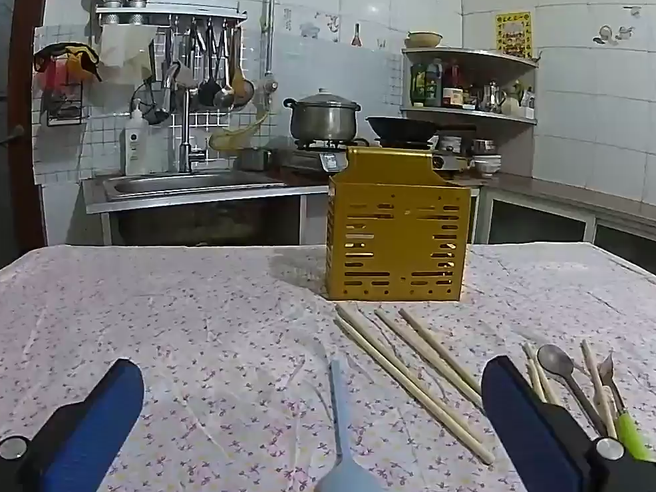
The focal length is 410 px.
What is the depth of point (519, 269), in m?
0.541
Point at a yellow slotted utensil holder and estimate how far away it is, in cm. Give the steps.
Position in the image: (397, 237)
Edges: (326, 222), (469, 228)
Apparent size = sqrt((469 - 326)**2 + (228 - 222)**2) = 143 px
Actual size ~ 15.7 cm
Distance = focal length * actual size / apparent size = 410 * 15.7 / 143 = 45.0 cm
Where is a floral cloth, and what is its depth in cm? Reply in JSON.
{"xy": [191, 330], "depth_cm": 36.5}
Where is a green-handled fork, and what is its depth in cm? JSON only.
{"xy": [631, 435], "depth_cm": 19.0}
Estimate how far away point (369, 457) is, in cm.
22.0
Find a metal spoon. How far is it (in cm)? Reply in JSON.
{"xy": [567, 373], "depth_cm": 28.6}
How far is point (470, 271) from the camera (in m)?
0.539
